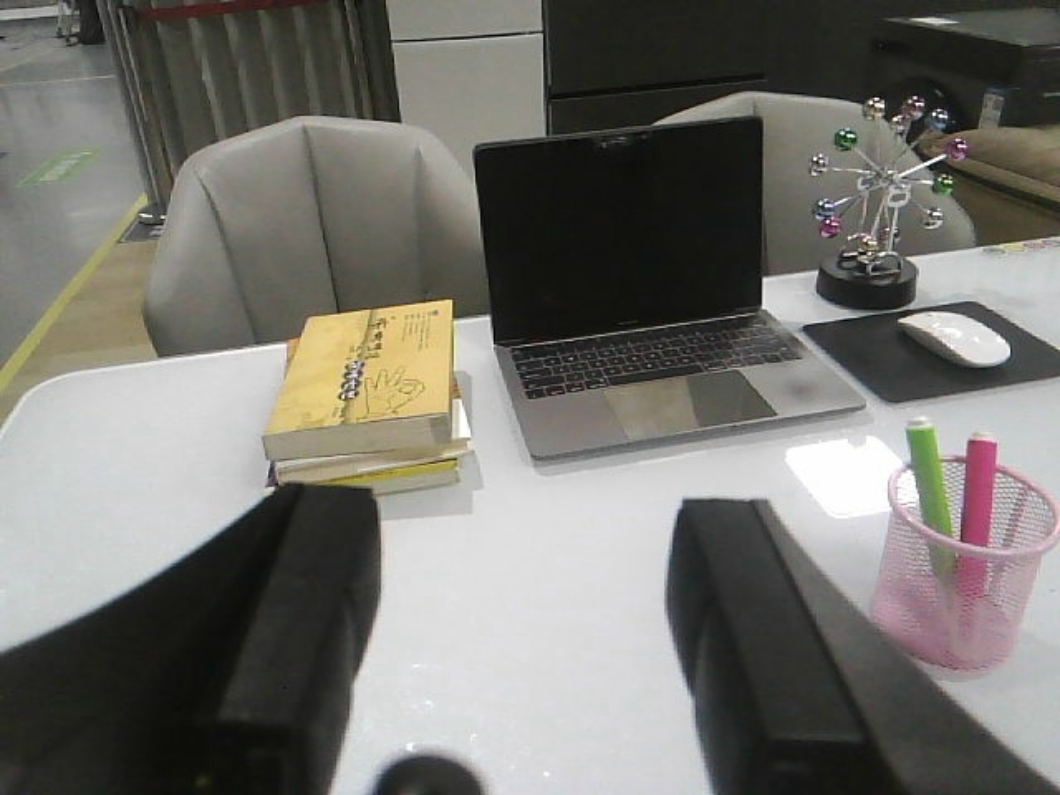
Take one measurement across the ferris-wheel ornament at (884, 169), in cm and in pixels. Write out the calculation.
Real span ≈ 22.1 cm
Opposite edges: (840, 302), (908, 97)
Span in pixels = √((908 - 840)² + (302 - 97)²) = 216 px
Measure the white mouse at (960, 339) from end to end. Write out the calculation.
Real span ≈ 10.0 cm
Opposite edges: (907, 316), (1006, 359)
Span in pixels = √((1006 - 907)² + (359 - 316)²) = 108 px
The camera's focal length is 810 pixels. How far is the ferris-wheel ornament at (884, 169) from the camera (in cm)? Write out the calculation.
Depth = focal length · real span / span in pixels = 810 · 22.1 / 216 = 82.9 cm
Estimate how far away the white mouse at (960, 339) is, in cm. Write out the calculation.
Depth = focal length · real span / span in pixels = 810 · 10.0 / 108 = 75.0 cm
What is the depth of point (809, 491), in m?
0.633
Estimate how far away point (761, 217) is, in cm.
86.5
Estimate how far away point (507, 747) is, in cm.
45.4
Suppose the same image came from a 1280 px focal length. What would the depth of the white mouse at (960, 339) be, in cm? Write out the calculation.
Depth = focal length · real span / span in pixels = 1280 · 10.0 / 108 = 118.5 cm
